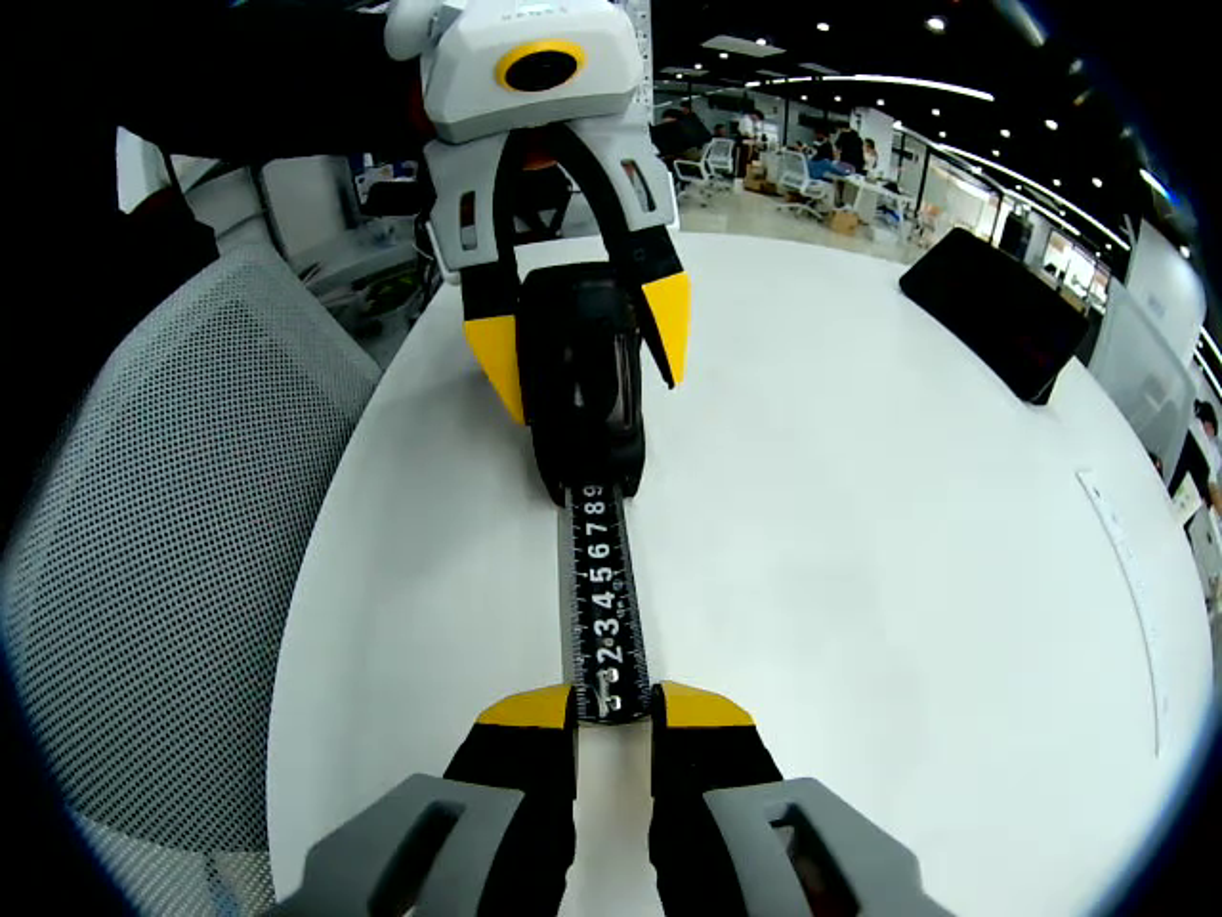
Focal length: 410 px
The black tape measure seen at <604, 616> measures 2.3 centimetres across.
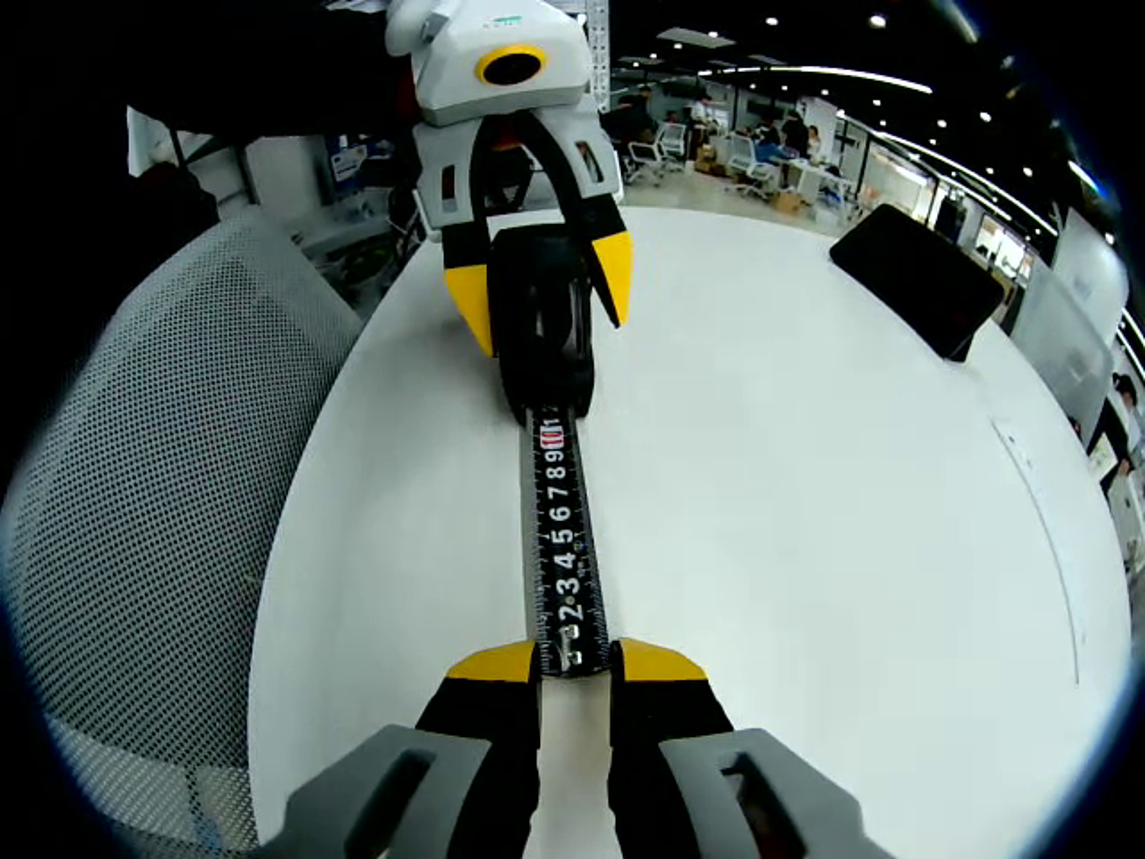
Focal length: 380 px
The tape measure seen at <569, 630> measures 2.3 centimetres across.
